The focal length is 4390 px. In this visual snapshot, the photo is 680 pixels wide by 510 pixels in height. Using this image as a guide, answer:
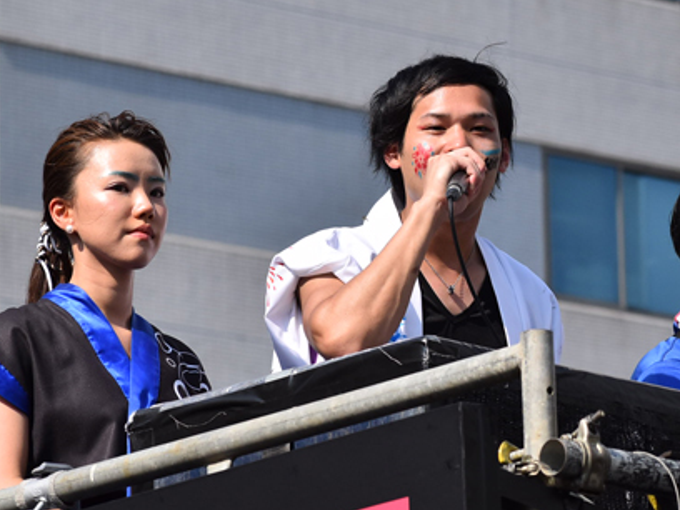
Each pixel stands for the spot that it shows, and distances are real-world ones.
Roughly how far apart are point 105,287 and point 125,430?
0.81 meters

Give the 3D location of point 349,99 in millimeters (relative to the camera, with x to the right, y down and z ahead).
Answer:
(69, -1172, 32972)

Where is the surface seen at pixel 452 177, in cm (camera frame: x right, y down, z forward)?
(23, -16, 902)

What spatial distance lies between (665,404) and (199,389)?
7.23 feet

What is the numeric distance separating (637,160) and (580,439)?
28.9 m

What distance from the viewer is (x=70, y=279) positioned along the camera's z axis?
9.91 metres

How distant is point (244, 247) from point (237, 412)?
23.2 metres

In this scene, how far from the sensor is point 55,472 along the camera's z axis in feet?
27.0

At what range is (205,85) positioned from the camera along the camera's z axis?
31.6 metres

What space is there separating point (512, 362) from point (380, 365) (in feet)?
2.21

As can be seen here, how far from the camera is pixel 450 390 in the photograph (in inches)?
281

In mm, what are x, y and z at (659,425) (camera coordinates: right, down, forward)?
(579, 310, 7944)

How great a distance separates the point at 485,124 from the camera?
967 cm

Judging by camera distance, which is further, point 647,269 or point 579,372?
point 647,269

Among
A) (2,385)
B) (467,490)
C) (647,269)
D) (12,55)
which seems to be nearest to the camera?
(467,490)

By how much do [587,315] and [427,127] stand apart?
81.7 feet

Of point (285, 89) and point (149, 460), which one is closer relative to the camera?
point (149, 460)

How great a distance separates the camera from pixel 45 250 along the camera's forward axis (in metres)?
10.0

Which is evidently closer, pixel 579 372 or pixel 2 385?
pixel 579 372

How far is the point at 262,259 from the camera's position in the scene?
31.3 m

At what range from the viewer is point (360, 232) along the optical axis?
31.3 feet

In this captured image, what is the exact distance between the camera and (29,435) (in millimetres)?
9163

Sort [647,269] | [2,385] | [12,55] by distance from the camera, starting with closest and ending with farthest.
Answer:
[2,385] → [12,55] → [647,269]
